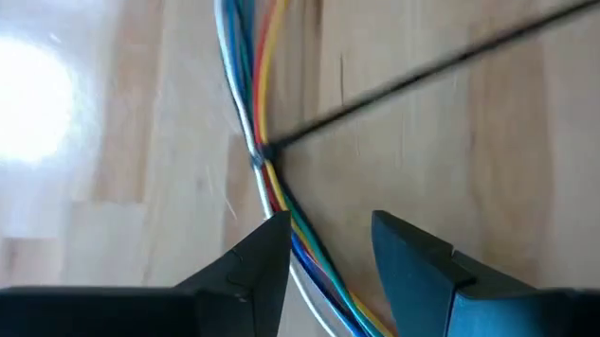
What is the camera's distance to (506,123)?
121 millimetres

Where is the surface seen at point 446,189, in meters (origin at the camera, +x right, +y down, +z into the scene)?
(0.059, 0.008, 0.121)

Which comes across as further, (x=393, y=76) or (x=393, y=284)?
(x=393, y=76)

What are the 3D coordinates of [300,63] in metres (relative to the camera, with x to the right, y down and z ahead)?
(0.000, -0.049, 0.144)

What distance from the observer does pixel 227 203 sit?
5.53 inches

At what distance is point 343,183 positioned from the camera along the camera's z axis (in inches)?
5.15

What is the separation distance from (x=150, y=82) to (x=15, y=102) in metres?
0.090

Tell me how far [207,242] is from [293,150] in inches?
2.26

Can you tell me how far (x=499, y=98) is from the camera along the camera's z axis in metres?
0.123

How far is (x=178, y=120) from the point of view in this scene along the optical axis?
0.153 m

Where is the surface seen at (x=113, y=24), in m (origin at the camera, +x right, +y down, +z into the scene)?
(-0.105, -0.081, 0.172)

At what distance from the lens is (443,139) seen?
125 mm

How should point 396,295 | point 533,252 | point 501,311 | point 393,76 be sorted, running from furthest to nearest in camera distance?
point 393,76, point 533,252, point 396,295, point 501,311

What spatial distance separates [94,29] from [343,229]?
17.8 cm

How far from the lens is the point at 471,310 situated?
53 millimetres

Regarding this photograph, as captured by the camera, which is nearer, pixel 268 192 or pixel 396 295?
pixel 396 295

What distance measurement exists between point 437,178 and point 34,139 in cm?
21.1

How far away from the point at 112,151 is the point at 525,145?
0.189m

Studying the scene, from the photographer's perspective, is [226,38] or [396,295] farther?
[226,38]

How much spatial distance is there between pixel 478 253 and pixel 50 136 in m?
0.219

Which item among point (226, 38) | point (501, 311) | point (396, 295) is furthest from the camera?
point (226, 38)

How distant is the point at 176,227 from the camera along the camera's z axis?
144 mm

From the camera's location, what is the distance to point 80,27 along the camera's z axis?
177mm
